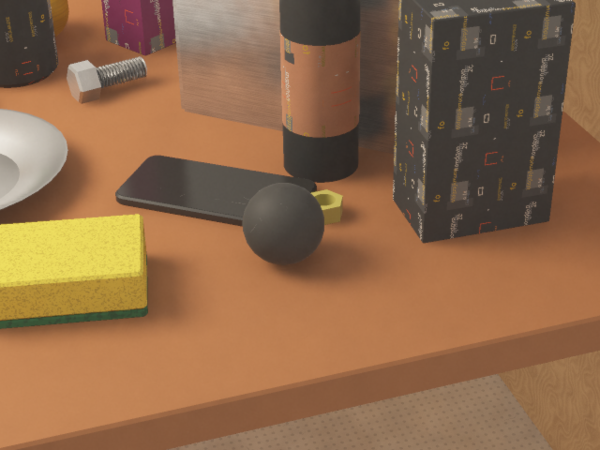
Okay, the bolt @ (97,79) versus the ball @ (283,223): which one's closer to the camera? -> The ball is closest.
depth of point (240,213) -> 837 millimeters, roughly.
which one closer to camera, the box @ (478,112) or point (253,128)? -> The box @ (478,112) sits closer.
